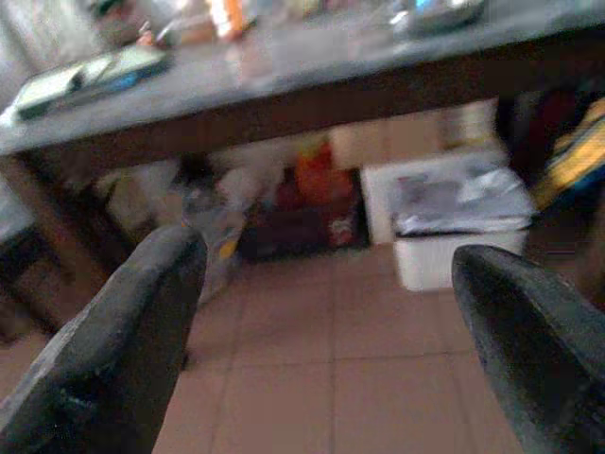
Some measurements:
I want to know how far pixel x=330, y=427 is from the camera.
1: 1.246 m 2: 0.852 m 3: 1.821 m
2
Next: pixel x=18, y=170 or pixel x=563, y=355, which is closer to the camera?
1: pixel x=563, y=355 2: pixel x=18, y=170
1
How far is pixel x=49, y=47 from where the picture was taken?
1: 0.552 m 2: 1.114 m
2
Work out how far pixel x=164, y=21 is from the camera's viewpoint.
1: 2.052 m 2: 1.363 m 3: 0.905 m 4: 3.090 m
3
Can you tell if pixel x=396, y=187 is closer to the camera than pixel x=578, y=326?
1: Yes 2: No
2
Give the 3D distance separating pixel x=578, y=326 and pixel x=49, y=47.
1: 0.747 m 2: 1.414 m
2
